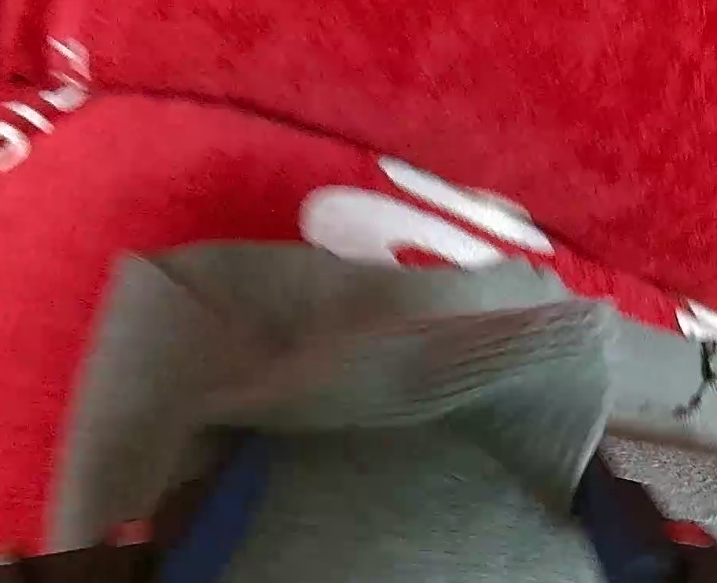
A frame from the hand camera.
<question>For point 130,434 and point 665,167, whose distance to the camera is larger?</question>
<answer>point 665,167</answer>
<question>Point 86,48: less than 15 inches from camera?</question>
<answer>yep</answer>
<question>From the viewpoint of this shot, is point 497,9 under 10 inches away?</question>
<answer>yep</answer>
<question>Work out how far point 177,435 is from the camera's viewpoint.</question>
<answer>5.1 inches</answer>
